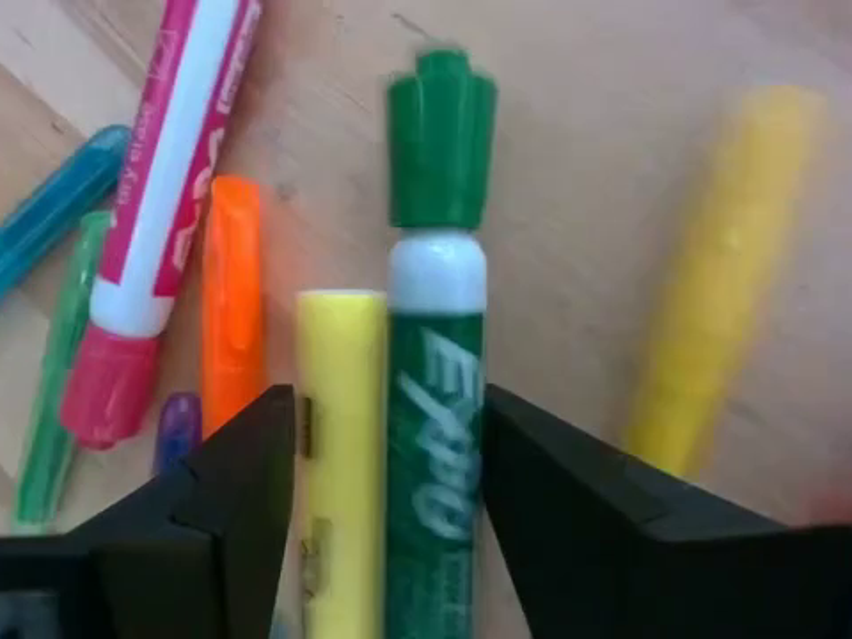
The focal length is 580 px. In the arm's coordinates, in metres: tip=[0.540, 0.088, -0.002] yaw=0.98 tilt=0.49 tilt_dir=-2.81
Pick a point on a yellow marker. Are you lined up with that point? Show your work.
Yellow marker: at (339, 455)
Where the gripper would land: (397, 415)
Error right in the picture ≈ -0.005 m
Error up in the picture ≈ -0.003 m
Picture right, in the arm's axes = (cos(yaw), sin(yaw)) = (cos(0.98), sin(0.98)) = (0.557, 0.830)
Picture up, in the arm's axes = (-sin(yaw), cos(yaw)) = (-0.830, 0.557)
Move = error right × picture right + error up × picture up = -0.005 × (0.557, 0.830) + (-0.003) × (-0.830, 0.557) = (0.000, -0.006) m
Target = tip + move = (0.540, 0.088) + (0.000, -0.006) = (0.540, 0.082) m
Length of the move = √(0.000² + (-0.006)²) = 0.006 m
Lined up (within 0.02 m)? 0.006 < 0.02, so yes
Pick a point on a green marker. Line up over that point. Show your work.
Green marker: at (435, 338)
Where the gripper would land: (397, 415)
Error right in the picture ≈ 0.010 m
Error up in the picture ≈ 0.017 m
Picture right, in the arm's axes = (cos(yaw), sin(yaw)) = (cos(0.98), sin(0.98)) = (0.557, 0.830)
Picture up, in the arm's axes = (-sin(yaw), cos(yaw)) = (-0.830, 0.557)
Move = error right × picture right + error up × picture up = 0.010 × (0.557, 0.830) + 0.017 × (-0.830, 0.557) = (-0.009, 0.018) m
Target = tip + move = (0.540, 0.088) + (-0.009, 0.018) = (0.531, 0.106) m
Length of the move = √((-0.009)² + 0.018²) = 0.02012 m
Lined up before moving (within 0.02 m)? 0.02012 ≥ 0.02, so no
